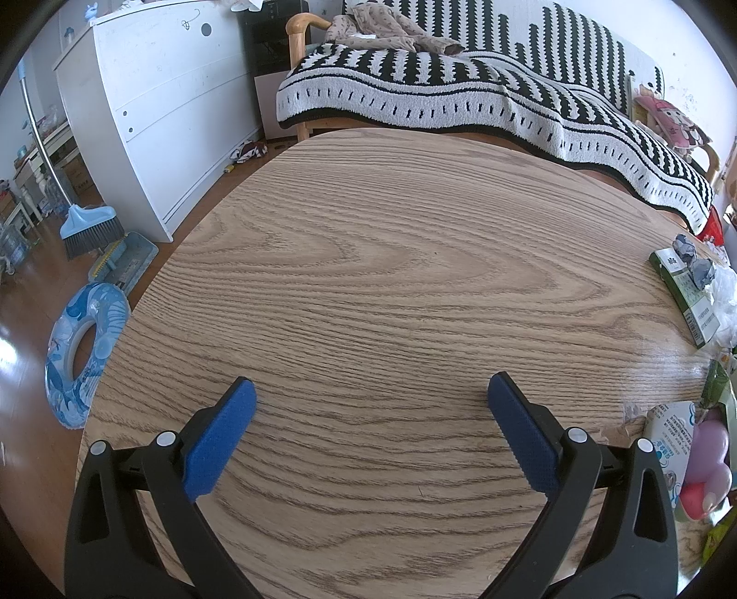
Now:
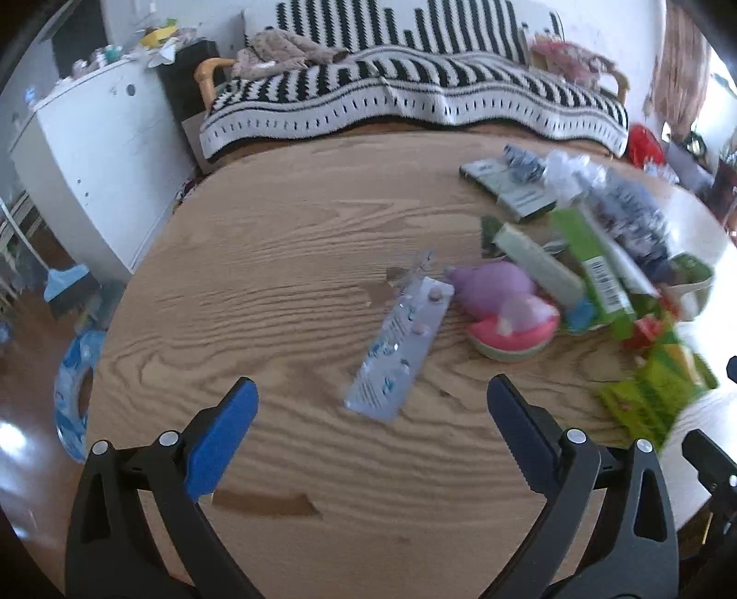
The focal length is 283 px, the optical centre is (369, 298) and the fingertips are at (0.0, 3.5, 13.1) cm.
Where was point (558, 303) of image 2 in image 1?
out of view
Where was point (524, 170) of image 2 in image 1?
[699, 274]
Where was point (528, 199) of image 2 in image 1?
[703, 317]
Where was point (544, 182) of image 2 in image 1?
[709, 293]
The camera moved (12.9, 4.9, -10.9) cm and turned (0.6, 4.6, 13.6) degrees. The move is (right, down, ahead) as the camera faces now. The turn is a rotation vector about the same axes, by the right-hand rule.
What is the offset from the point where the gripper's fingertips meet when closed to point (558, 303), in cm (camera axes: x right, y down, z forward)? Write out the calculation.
Match in image 1: out of view, so can't triangulate
Depth ≈ 15.0 cm
Right of the camera ≈ 11.9 cm
Down from the camera ≈ 0.4 cm
From the fingertips = (right, down, depth) - fingertips = (11.9, 0.4, 15.0) - (0.0, 3.5, 13.1) = (11.9, -3.1, 1.9) cm
Would closing now pinch that exact spot? no
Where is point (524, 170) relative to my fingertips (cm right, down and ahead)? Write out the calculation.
Match in image 1: (699, 274)
Lens distortion: too large to triangulate
Depth ≈ 24.9 cm
Right of the camera ≈ 16.7 cm
Down from the camera ≈ -13.8 cm
From the fingertips = (right, down, depth) - fingertips = (16.7, -13.8, 24.9) - (0.0, 3.5, 13.1) = (16.7, -17.3, 11.8) cm
Would closing now pinch that exact spot? no
